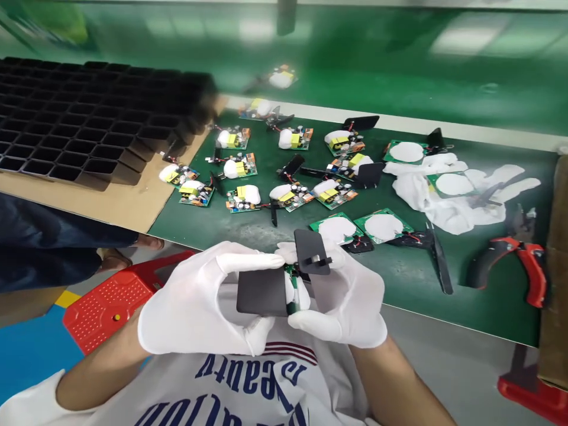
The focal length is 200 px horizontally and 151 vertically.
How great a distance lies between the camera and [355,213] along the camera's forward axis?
320 millimetres

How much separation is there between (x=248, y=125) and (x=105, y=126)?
243 millimetres

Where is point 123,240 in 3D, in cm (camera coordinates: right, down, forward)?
(-65.0, 15.1, 70.4)

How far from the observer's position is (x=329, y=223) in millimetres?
283

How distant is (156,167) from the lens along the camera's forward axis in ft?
1.05

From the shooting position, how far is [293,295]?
0.543ft

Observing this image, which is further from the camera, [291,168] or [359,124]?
[359,124]

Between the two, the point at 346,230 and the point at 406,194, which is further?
the point at 406,194

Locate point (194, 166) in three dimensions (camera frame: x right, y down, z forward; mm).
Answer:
(-159, -111, 328)

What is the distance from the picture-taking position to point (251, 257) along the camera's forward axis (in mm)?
157

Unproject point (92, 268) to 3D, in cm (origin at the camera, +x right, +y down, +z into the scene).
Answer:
(-79.5, 30.9, 69.8)

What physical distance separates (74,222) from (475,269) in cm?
88.9

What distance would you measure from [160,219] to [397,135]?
436mm

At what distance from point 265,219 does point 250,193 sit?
58mm

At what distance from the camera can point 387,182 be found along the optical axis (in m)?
0.33

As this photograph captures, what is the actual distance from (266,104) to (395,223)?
0.33 m

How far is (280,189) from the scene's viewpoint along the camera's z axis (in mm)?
298

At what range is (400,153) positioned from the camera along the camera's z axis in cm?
32.5

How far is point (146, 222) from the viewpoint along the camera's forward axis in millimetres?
292

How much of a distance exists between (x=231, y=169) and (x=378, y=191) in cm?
23.2

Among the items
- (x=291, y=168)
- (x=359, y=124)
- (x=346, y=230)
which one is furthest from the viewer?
(x=359, y=124)

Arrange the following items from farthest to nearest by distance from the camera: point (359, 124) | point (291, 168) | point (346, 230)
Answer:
point (359, 124) > point (291, 168) > point (346, 230)
